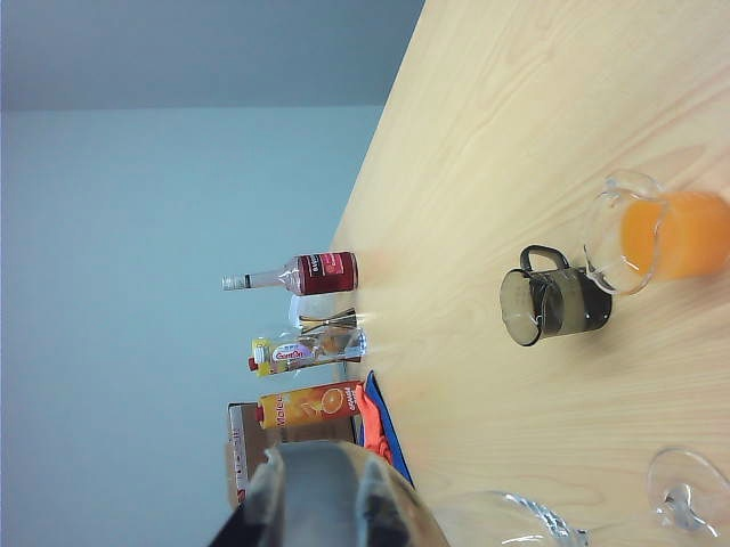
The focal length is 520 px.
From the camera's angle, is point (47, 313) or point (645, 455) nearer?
point (645, 455)

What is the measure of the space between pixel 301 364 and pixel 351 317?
161mm

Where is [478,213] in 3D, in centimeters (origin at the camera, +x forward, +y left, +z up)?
(57.2, -11.8, 6.4)

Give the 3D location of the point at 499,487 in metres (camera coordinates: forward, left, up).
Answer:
(0.596, -0.146, -0.247)

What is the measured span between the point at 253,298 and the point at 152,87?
3.575 ft

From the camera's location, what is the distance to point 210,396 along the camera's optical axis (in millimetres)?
2172

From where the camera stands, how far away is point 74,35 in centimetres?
205.9

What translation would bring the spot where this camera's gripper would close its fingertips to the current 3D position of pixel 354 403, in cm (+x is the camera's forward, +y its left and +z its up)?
(111.5, 3.2, -27.2)

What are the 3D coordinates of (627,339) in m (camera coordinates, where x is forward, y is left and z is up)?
(0.375, -0.185, -0.048)

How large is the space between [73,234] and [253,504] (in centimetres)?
254.8

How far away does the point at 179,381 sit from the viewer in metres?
2.165

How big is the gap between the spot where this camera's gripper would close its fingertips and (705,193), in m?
0.296

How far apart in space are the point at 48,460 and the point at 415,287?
187.9 centimetres

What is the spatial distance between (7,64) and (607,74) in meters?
2.529

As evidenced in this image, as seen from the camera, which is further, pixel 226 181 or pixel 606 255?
pixel 226 181

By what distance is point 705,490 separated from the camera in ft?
1.057

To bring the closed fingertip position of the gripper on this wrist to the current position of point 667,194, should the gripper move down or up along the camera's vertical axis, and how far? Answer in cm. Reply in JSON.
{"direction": "up", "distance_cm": 8.1}

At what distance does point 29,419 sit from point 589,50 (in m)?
2.311

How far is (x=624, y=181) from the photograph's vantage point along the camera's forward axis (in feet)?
1.021

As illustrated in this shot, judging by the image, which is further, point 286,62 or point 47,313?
point 286,62

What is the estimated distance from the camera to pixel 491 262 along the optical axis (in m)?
0.558

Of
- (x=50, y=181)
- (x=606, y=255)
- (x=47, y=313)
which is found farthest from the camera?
(x=50, y=181)

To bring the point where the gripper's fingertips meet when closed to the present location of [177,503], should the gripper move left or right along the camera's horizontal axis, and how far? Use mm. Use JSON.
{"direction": "left", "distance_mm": 742}

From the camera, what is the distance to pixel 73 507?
6.354ft

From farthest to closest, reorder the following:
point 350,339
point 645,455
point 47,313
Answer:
point 47,313 → point 350,339 → point 645,455

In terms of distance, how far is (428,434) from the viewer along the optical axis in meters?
0.815

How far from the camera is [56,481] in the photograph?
1953 mm
